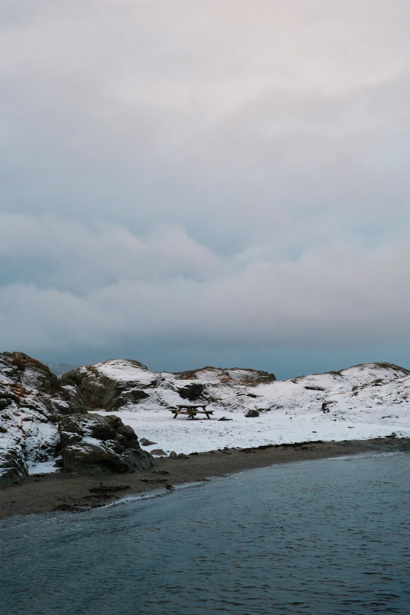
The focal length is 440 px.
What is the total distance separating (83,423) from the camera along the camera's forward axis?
18.8 metres

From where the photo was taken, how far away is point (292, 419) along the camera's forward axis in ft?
121

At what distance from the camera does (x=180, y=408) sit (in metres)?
35.9

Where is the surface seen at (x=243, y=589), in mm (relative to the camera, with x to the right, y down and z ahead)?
(634, 4616, 7125)

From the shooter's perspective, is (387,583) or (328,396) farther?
(328,396)

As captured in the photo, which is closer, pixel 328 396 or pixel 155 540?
pixel 155 540

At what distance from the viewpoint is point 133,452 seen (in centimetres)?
1859

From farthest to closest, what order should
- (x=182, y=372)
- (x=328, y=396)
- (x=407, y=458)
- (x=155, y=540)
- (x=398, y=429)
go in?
1. (x=182, y=372)
2. (x=328, y=396)
3. (x=398, y=429)
4. (x=407, y=458)
5. (x=155, y=540)

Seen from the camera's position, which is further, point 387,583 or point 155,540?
point 155,540

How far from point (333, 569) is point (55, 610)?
4.78m

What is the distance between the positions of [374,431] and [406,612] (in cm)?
2667

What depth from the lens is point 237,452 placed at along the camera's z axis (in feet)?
76.9

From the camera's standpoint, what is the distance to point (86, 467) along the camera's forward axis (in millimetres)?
16703

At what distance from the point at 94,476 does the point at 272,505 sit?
7243 millimetres

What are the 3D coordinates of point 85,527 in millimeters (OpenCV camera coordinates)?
(-2937, 5433, 10742)

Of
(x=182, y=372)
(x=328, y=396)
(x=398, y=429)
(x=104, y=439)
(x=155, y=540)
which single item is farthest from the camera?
(x=182, y=372)

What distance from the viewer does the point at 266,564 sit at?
817 cm

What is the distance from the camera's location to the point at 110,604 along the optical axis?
6695 millimetres

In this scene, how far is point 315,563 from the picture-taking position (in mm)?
8172

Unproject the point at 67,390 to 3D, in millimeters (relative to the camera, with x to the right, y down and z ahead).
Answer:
(-8000, 4791, 25266)

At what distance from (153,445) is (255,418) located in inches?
621

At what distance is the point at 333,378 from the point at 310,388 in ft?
21.3

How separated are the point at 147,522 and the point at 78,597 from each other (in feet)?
14.5
